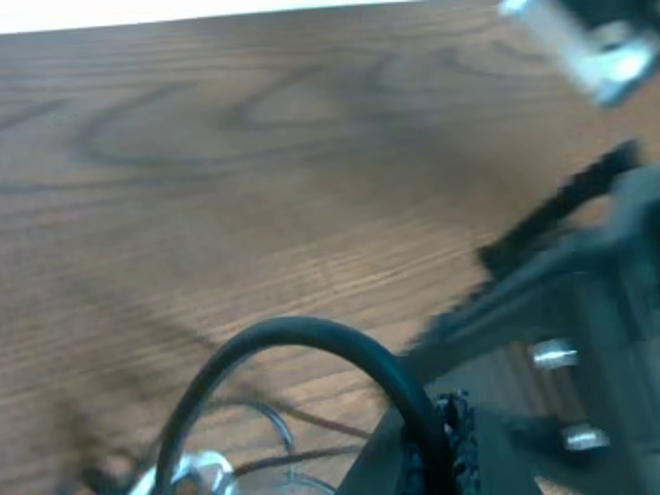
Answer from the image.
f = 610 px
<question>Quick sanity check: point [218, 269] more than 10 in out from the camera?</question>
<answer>yes</answer>
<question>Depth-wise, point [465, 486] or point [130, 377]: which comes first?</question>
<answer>That would be point [465, 486].</answer>
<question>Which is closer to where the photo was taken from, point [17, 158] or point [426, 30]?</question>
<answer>I'd say point [17, 158].</answer>
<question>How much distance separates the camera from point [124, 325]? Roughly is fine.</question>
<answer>The depth is 16 in.</answer>
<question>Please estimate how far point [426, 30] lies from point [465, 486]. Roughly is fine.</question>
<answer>Looks like 23 in.</answer>
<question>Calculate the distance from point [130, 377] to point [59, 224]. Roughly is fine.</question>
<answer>Somewhere around 5 in.</answer>
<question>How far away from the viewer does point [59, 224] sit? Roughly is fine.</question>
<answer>It's 17 in away.</answer>
